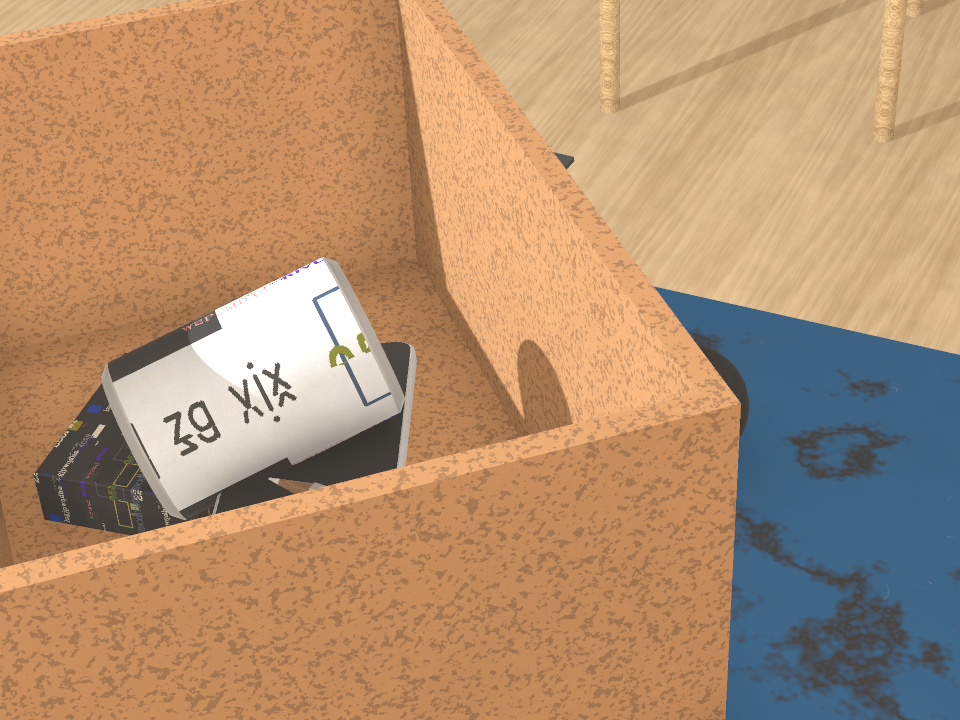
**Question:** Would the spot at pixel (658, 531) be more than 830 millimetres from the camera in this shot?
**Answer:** No

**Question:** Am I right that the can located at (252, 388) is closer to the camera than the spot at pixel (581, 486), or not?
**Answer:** No

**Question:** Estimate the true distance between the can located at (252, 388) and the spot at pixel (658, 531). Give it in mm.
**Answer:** 194 millimetres

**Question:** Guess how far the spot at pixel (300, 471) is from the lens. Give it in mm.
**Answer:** 789 millimetres

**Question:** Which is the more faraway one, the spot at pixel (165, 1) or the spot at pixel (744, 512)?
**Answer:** The spot at pixel (165, 1)

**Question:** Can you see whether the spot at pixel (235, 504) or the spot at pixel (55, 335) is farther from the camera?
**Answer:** The spot at pixel (55, 335)

